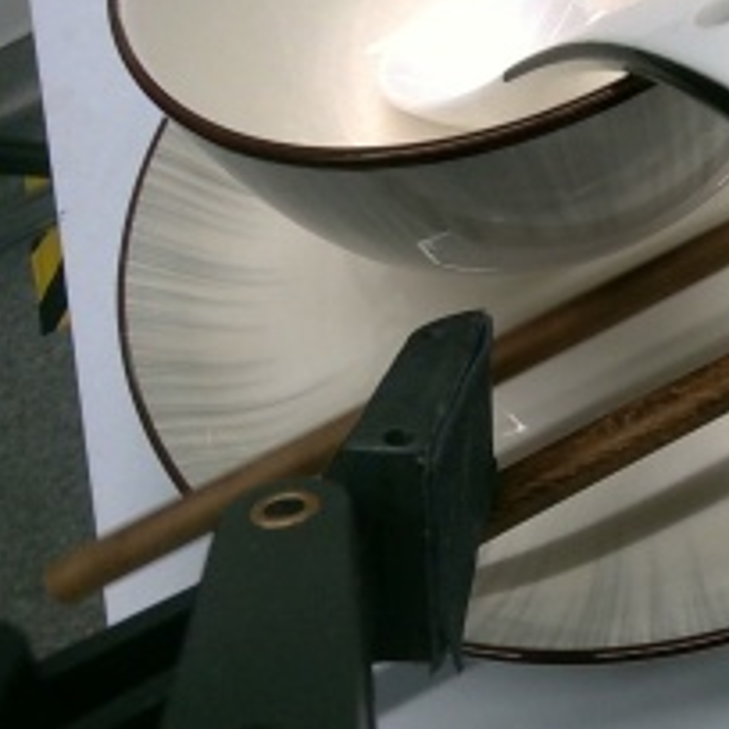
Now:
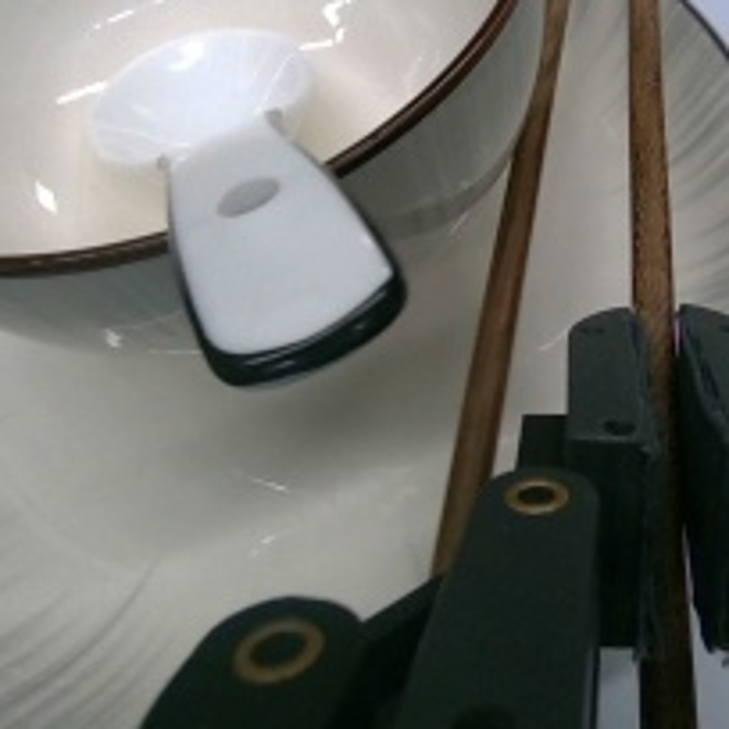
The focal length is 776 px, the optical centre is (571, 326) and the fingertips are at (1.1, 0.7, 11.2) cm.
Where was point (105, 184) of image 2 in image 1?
[399, 122]
